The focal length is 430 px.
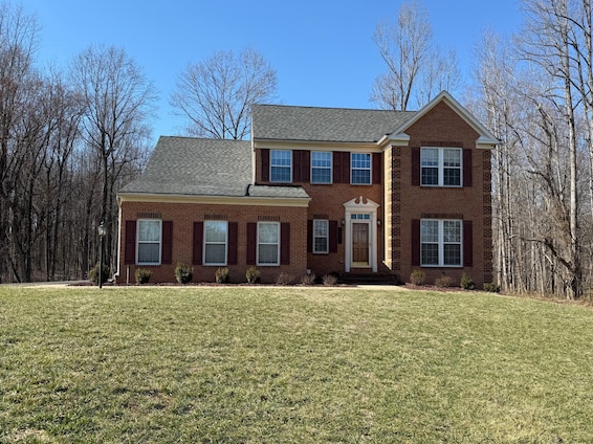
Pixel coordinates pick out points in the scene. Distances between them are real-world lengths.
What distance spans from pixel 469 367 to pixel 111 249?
1301 inches

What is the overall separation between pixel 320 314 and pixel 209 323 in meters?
2.69

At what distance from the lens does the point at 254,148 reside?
19190 mm

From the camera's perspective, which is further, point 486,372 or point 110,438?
point 486,372

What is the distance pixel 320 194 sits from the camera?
62.6ft

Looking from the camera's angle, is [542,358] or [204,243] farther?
[204,243]

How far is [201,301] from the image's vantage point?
10.5m

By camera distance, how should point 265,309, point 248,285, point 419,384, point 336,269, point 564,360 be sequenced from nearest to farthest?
point 419,384, point 564,360, point 265,309, point 248,285, point 336,269

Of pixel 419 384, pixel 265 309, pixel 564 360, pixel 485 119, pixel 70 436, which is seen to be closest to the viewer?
pixel 70 436

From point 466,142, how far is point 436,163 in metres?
1.59

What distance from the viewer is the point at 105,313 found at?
28.2ft

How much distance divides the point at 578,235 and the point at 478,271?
5428mm

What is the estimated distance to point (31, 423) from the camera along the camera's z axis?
4425 mm

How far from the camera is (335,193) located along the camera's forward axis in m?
19.2

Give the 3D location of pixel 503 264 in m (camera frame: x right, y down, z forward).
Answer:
(12.78, 2.63, 26.34)

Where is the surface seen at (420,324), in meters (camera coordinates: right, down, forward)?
(2.82, 2.32, 9.64)

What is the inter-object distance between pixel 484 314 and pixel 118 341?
870 cm

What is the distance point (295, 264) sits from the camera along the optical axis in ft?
56.7

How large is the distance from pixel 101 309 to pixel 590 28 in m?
21.2

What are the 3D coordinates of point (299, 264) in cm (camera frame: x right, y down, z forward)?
(11, 172, 1730)

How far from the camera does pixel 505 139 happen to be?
27.4m

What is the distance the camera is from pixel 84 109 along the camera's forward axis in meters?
31.2
